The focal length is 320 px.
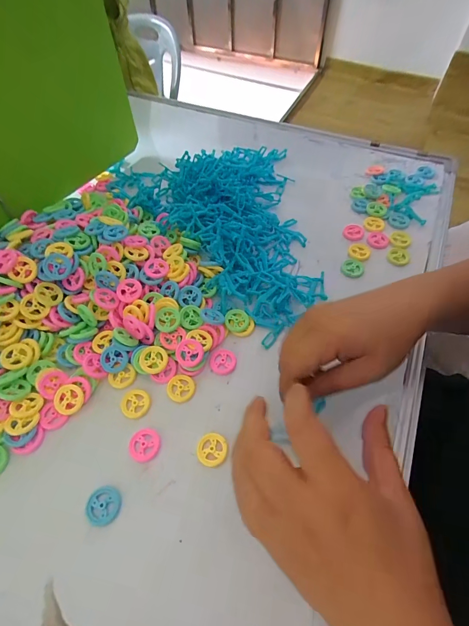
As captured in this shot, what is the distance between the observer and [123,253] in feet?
1.323

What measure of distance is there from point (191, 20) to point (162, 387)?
8.603 ft

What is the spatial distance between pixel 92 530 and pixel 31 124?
25.23 inches

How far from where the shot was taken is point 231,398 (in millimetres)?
346

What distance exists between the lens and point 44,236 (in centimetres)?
42.2

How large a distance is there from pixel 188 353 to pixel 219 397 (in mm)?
58

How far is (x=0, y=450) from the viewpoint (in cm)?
31.3

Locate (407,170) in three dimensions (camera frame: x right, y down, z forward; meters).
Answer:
(0.315, -0.258, 0.582)

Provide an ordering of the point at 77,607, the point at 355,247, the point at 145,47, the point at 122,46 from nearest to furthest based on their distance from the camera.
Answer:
the point at 77,607 → the point at 355,247 → the point at 122,46 → the point at 145,47

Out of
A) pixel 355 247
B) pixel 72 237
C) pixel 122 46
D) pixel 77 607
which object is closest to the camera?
pixel 77 607

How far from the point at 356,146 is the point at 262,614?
70.0cm

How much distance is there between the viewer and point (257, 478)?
8.01 inches

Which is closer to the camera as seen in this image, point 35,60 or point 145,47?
point 35,60

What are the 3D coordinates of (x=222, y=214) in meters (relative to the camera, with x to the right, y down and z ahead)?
(-0.017, -0.141, 0.459)

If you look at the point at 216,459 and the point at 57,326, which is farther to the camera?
the point at 57,326

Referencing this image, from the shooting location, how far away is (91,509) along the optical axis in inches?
11.14

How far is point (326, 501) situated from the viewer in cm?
17.9

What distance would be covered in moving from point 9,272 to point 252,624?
0.410m

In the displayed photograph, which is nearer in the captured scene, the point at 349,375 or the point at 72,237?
the point at 349,375

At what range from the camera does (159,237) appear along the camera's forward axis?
435 millimetres

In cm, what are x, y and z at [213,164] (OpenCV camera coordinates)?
(-3.3, -22.9, 49.3)

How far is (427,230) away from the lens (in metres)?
0.479

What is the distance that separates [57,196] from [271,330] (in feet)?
1.961
